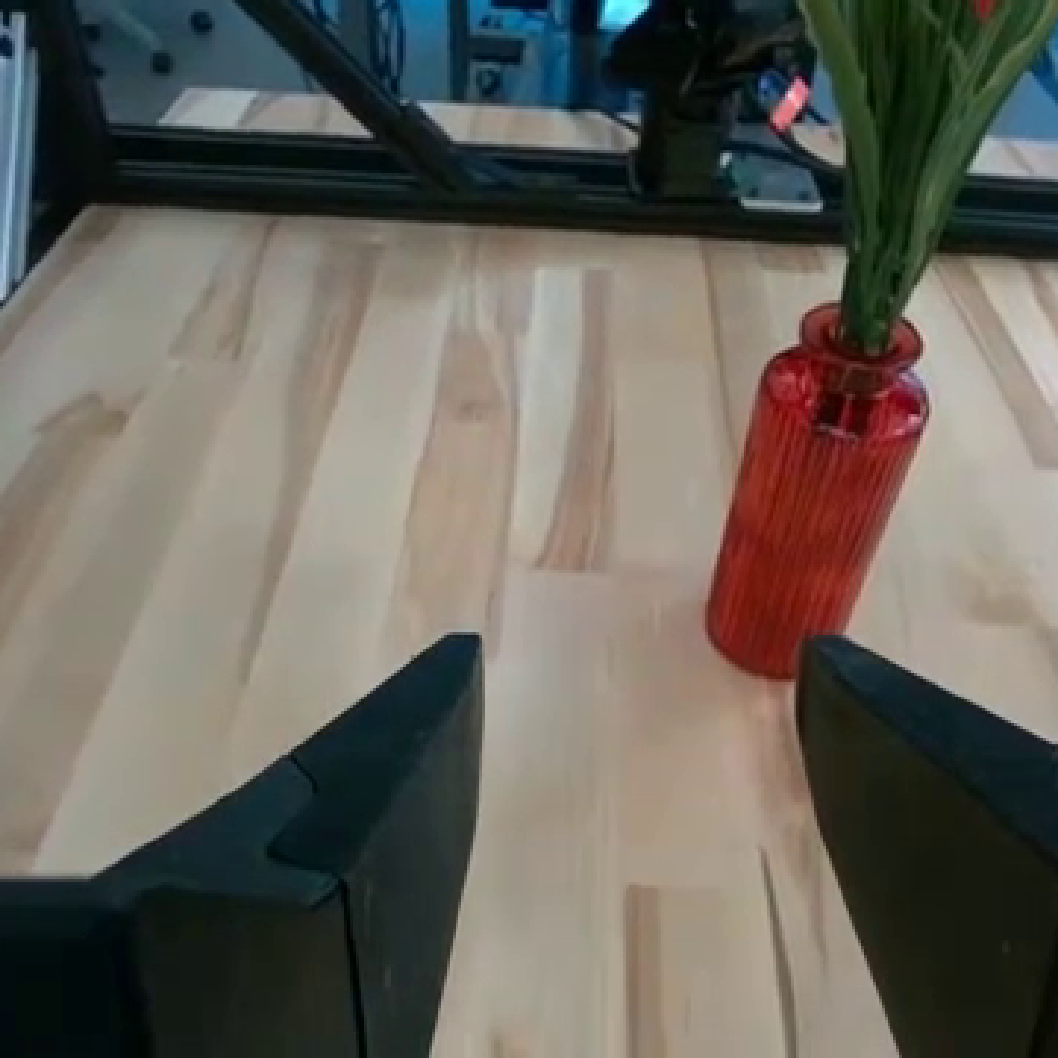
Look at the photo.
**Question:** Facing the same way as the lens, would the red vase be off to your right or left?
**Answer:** right

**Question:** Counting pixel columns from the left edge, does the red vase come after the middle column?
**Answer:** yes

